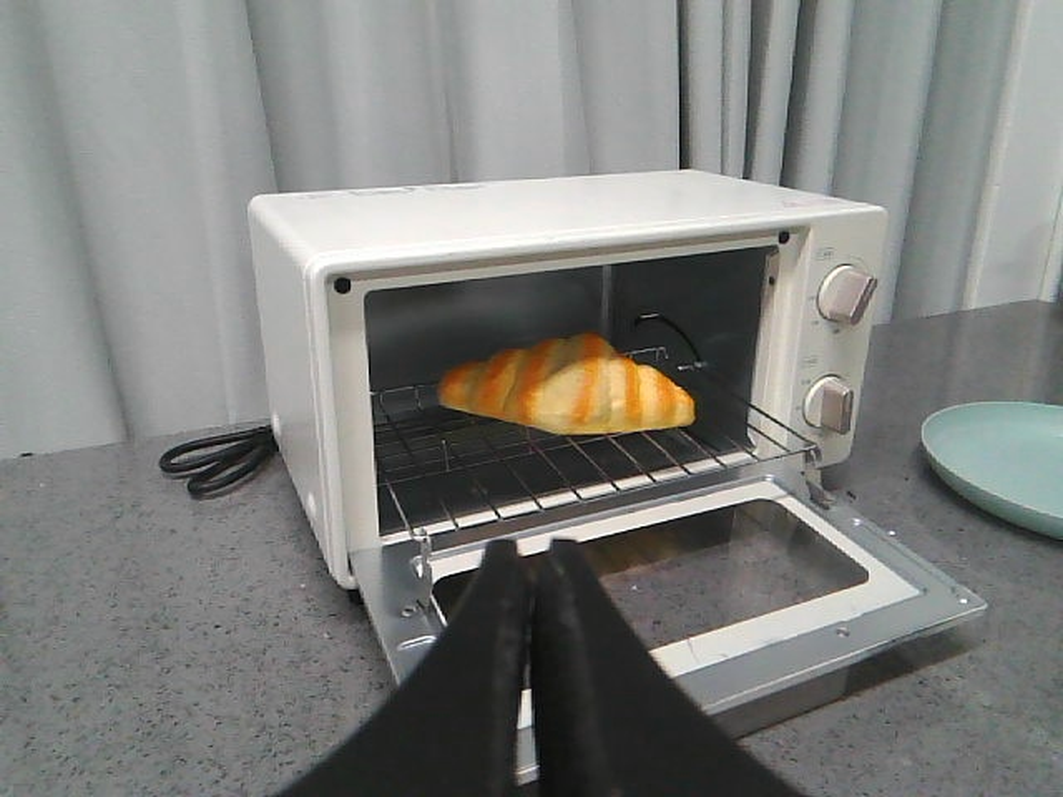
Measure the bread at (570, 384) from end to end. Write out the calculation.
Real size ≈ 13.9 cm
Edges: (439, 391), (668, 380)
Size in the image = √((668 - 439)² + (391 - 380)²) = 229 px
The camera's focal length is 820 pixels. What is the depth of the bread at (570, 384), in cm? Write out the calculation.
Distance = focal length × real size / size in the image = 820 × 13.9 / 229 = 49.8 cm
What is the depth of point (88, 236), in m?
0.61
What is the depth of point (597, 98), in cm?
74.9
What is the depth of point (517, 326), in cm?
62.3
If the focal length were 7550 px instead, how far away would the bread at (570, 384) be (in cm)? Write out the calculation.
Distance = focal length × real size / size in the image = 7550 × 13.9 / 229 = 458.3 cm
